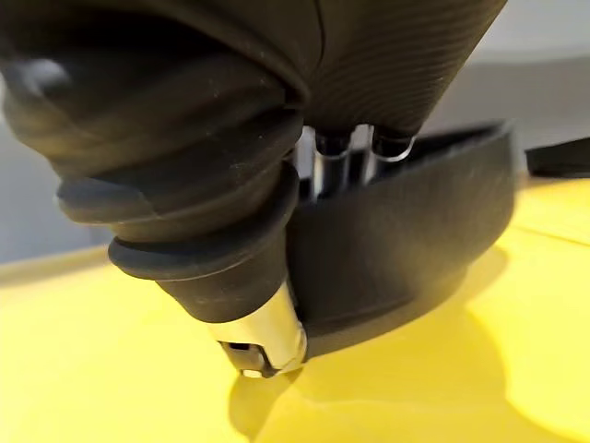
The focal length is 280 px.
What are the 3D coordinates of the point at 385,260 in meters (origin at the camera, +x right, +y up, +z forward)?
(0.044, -0.013, 0.124)

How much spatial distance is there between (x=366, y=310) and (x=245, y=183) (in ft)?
0.31

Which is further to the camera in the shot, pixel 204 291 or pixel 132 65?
pixel 204 291

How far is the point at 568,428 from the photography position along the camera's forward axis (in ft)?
0.35

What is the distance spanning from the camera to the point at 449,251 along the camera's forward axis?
0.13m

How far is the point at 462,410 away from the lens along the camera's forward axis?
11.6 centimetres

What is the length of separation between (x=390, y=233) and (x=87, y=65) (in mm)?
110

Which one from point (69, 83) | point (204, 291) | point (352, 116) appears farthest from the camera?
point (352, 116)

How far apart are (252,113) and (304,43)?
1.9 cm

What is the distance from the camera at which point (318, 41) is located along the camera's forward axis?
6.3 cm

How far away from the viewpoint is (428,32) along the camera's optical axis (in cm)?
6.4

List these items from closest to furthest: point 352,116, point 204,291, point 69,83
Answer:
point 69,83, point 204,291, point 352,116

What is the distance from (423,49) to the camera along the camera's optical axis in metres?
0.07

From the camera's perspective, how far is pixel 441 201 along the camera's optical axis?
0.403 ft

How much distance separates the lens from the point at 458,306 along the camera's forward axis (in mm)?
161

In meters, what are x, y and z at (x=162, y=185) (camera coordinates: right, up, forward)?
(-0.025, 0.009, 0.056)

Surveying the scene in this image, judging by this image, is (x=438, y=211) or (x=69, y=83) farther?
(x=438, y=211)

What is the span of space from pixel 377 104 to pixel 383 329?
4.12 inches

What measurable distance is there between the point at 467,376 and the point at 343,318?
64 mm

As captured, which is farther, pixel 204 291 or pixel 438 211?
pixel 438 211

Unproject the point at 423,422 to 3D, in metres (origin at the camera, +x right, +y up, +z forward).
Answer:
(0.055, -0.077, 0.113)

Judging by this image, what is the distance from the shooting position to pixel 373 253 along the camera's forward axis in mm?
121
